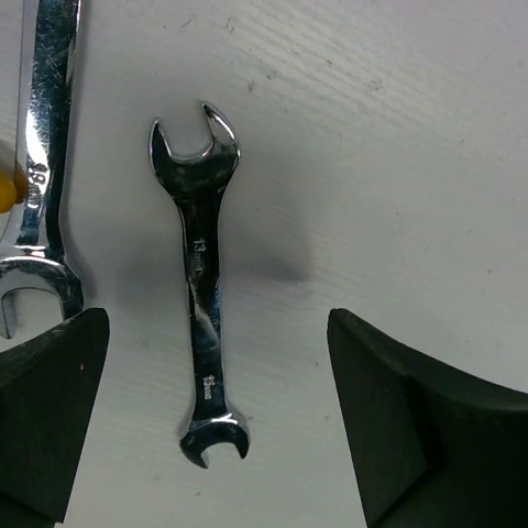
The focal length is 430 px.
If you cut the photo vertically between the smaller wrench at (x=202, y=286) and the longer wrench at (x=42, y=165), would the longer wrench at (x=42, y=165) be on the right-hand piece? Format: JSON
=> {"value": "no"}
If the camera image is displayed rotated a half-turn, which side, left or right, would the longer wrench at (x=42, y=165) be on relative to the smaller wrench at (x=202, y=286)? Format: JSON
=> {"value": "right"}
